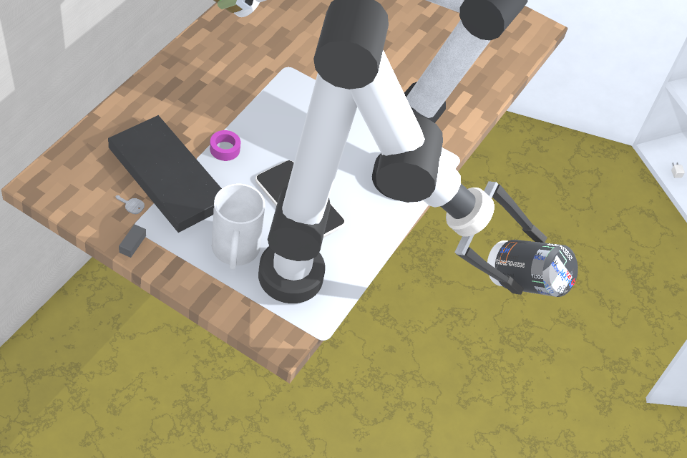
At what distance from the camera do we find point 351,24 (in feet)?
4.204

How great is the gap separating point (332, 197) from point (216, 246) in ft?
0.723

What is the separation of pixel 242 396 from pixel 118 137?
2.869 feet

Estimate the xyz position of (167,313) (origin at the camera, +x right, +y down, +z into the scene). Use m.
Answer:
(-0.402, 0.192, 2.598)

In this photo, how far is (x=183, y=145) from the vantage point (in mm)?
1806

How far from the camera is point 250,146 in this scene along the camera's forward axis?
6.089 ft

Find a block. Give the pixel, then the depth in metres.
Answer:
[132, 240], 1.692 metres

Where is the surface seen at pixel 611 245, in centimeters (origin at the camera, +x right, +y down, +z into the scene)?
(67.7, 4.3, 288.2)

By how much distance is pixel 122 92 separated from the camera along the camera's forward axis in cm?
189.0

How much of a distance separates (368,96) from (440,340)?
139.0cm

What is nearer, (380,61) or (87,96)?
(380,61)

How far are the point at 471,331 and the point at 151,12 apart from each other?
1.033m

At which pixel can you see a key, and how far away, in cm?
(132, 205), 175.2 cm

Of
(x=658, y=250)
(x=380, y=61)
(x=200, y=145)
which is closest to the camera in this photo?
(x=380, y=61)

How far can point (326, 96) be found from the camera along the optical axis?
135.8 centimetres

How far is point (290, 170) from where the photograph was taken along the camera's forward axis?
1825mm

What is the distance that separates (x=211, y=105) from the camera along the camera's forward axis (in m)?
1.899

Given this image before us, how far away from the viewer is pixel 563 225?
290.1 cm

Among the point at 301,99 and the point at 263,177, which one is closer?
the point at 263,177
